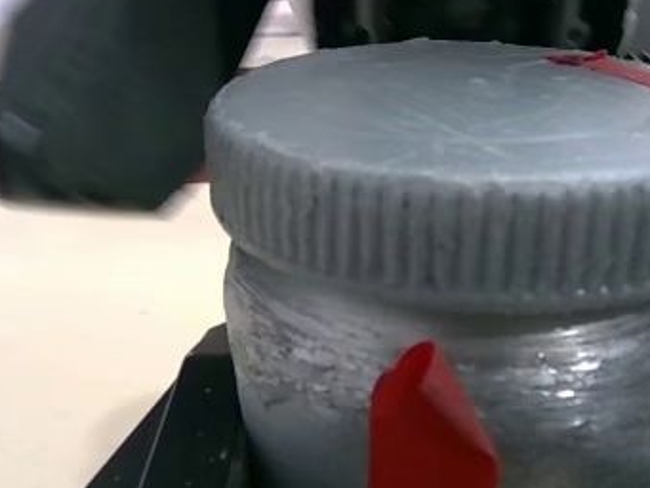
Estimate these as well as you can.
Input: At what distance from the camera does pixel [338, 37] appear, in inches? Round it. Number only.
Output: 5
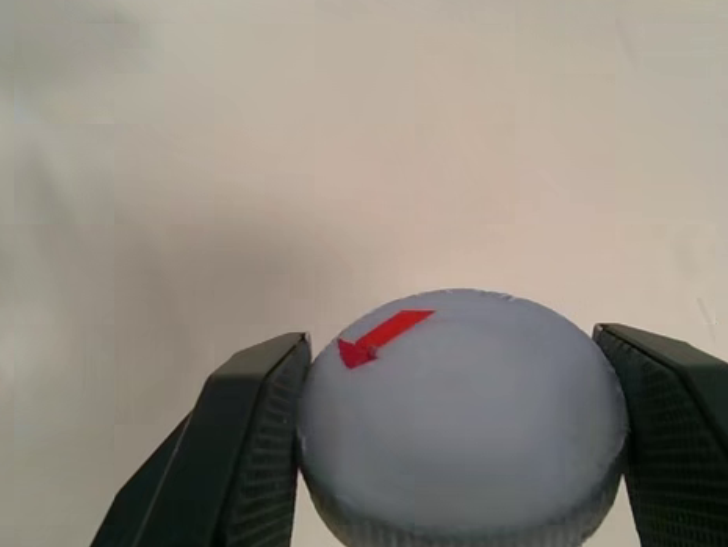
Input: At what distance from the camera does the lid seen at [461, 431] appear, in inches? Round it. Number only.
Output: 3
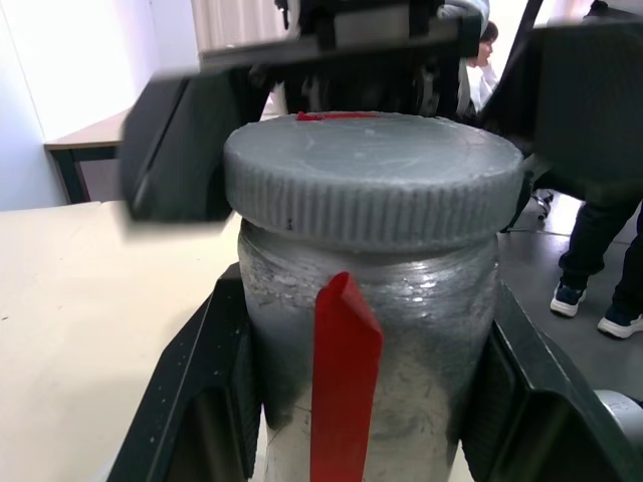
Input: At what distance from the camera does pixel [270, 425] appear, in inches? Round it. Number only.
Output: 3
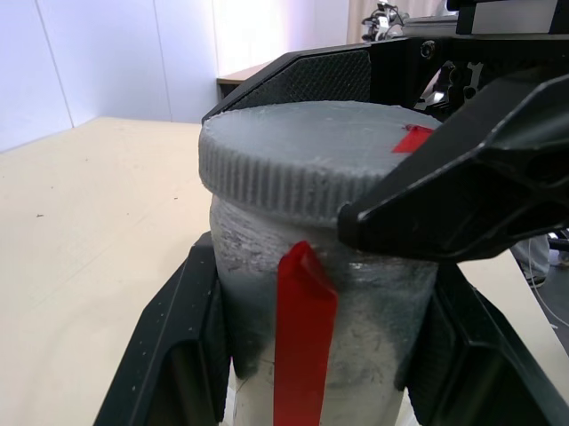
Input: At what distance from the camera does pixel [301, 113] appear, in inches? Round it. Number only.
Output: 3
